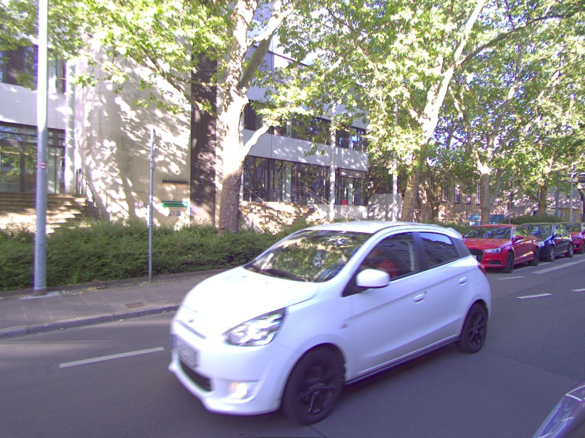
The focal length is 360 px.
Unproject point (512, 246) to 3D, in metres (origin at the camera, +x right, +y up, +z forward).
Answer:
(6.52, -0.78, 10.88)

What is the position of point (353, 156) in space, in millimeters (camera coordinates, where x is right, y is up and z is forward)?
(5398, 5363, 32041)

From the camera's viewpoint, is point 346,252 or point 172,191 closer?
point 346,252

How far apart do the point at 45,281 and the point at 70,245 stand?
1.33 meters

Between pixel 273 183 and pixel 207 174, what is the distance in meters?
10.3

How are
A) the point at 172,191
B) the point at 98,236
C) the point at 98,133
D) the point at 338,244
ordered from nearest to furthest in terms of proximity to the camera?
the point at 338,244
the point at 98,236
the point at 98,133
the point at 172,191

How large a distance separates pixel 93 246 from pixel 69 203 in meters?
7.49

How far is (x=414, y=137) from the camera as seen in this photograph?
1390 cm

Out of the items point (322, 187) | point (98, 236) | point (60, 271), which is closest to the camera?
point (60, 271)

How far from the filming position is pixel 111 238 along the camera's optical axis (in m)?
8.40

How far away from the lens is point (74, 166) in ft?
48.6

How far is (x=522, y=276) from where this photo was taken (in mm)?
9719

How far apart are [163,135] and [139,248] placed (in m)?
9.16

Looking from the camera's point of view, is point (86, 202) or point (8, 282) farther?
point (86, 202)

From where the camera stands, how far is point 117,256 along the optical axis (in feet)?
25.8

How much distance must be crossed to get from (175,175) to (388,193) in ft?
100

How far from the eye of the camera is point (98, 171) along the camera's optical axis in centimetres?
1492

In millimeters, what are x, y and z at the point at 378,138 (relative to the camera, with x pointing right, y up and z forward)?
(3674, 3327, 15622)

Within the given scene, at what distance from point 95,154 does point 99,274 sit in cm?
933

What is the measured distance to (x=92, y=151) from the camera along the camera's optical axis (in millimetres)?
14981

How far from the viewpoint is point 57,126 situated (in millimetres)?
17560

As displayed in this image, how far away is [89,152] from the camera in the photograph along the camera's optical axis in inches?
591

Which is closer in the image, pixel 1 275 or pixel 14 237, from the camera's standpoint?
pixel 1 275
